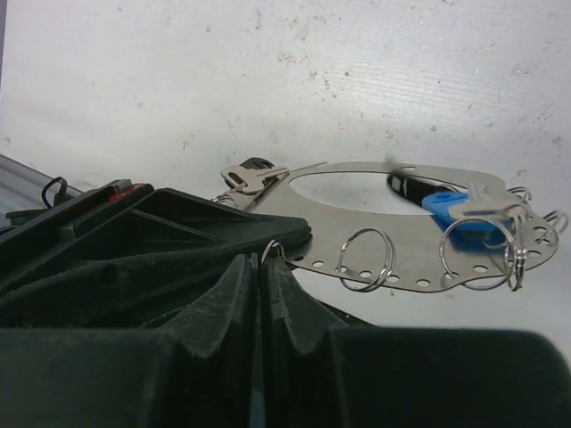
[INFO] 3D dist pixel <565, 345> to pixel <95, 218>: 365 mm
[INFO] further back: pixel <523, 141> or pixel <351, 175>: pixel <351, 175>
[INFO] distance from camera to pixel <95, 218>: 162 mm
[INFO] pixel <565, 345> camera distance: 324 mm
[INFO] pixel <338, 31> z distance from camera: 364 mm
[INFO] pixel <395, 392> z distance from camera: 30 mm
